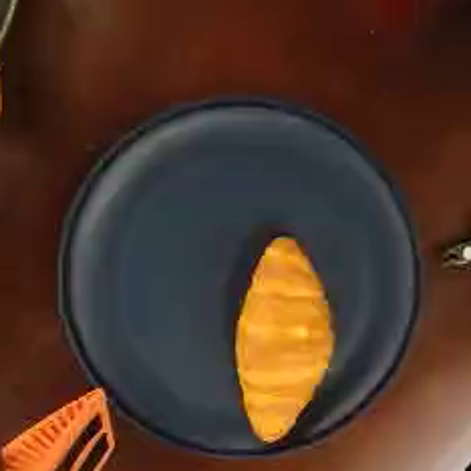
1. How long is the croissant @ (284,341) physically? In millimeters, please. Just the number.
142
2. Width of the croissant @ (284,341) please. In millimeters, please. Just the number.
67
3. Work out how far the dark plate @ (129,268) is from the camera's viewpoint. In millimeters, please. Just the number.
356
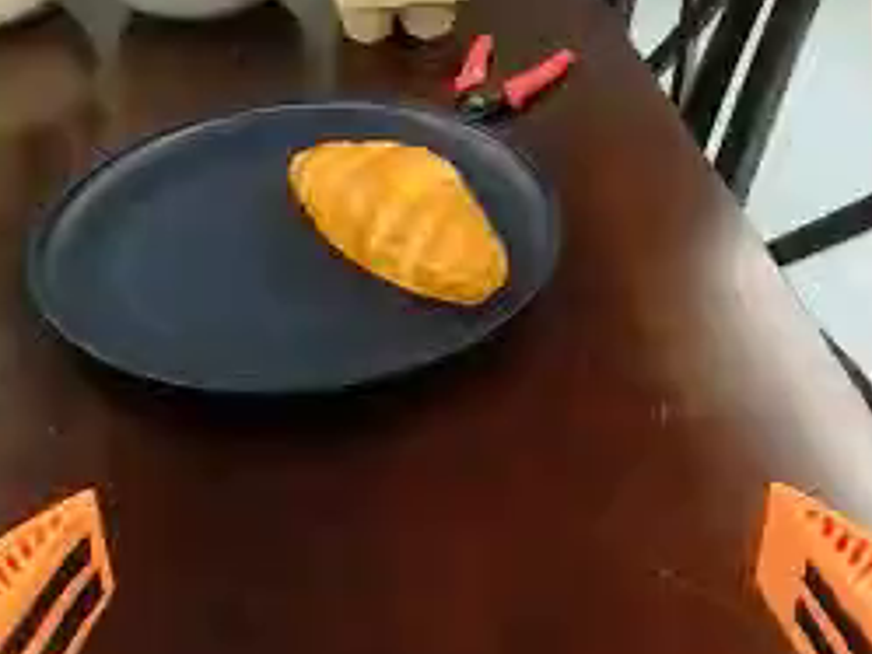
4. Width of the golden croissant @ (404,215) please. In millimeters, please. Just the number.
63
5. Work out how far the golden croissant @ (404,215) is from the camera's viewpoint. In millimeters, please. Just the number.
380
